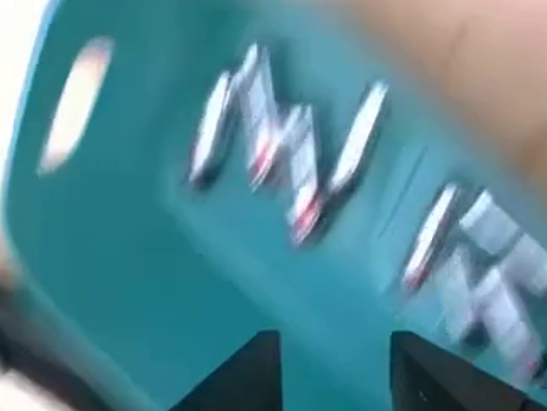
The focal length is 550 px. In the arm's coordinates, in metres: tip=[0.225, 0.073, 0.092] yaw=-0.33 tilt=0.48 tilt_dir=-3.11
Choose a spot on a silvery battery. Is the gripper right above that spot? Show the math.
Silvery battery: at (492, 229)
Where the gripper would land: (447, 189)
Gap right in the picture ≈ 0.017 m
Gap up in the picture ≈ -0.011 m
Picture right, in the arm's axes = (cos(yaw), sin(yaw)) = (cos(-0.33), sin(-0.33)) = (0.946, -0.324)
Picture up, in the arm's axes = (-sin(yaw), cos(yaw)) = (0.324, 0.946)
Move = gap right * picture right + gap up * picture up = 0.017 * (0.946, -0.324) + (-0.011) * (0.324, 0.946) = (0.013, -0.016) m
New position = tip + move = (0.225, 0.073) + (0.013, -0.016) = (0.238, 0.057) m
Length of the move = sqrt(0.013^2 + (-0.016)^2) = 0.021 m
Lined up (within 0.02 m)? 0.021 >= 0.02, so no
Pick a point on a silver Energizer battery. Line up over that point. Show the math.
Silver Energizer battery: at (255, 71)
Where the gripper would land: (447, 189)
Gap right in the picture ≈ -0.072 m
Gap up in the picture ≈ 0.035 m
Picture right, in the arm's axes = (cos(yaw), sin(yaw)) = (cos(-0.33), sin(-0.33)) = (0.946, -0.324)
Picture up, in the arm's axes = (-sin(yaw), cos(yaw)) = (0.324, 0.946)
Move = gap right * picture right + gap up * picture up = -0.072 * (0.946, -0.324) + 0.035 * (0.324, 0.946) = (-0.057, 0.056) m
New position = tip + move = (0.225, 0.073) + (-0.057, 0.056) = (0.168, 0.129) m
Length of the move = sqrt((-0.057)^2 + 0.056^2) = 0.080 m
Already lined up (within 0.02 m)? 0.080 >= 0.02, so no
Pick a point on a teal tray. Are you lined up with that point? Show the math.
Teal tray: at (166, 269)
Where the gripper would land: (447, 189)
Gap right in the picture ≈ -0.108 m
Gap up in the picture ≈ -0.045 m
Picture right, in the arm's axes = (cos(yaw), sin(yaw)) = (cos(-0.33), sin(-0.33)) = (0.946, -0.324)
Picture up, in the arm's axes = (-sin(yaw), cos(yaw)) = (0.324, 0.946)
Move = gap right * picture right + gap up * picture up = -0.108 * (0.946, -0.324) + (-0.045) * (0.324, 0.946) = (-0.117, -0.008) m
New position = tip + move = (0.225, 0.073) + (-0.117, -0.008) = (0.108, 0.065) m
Length of the move = sqrt((-0.117)^2 + (-0.008)^2) = 0.117 m
Lined up (within 0.02 m)? 0.117 >= 0.02, so no
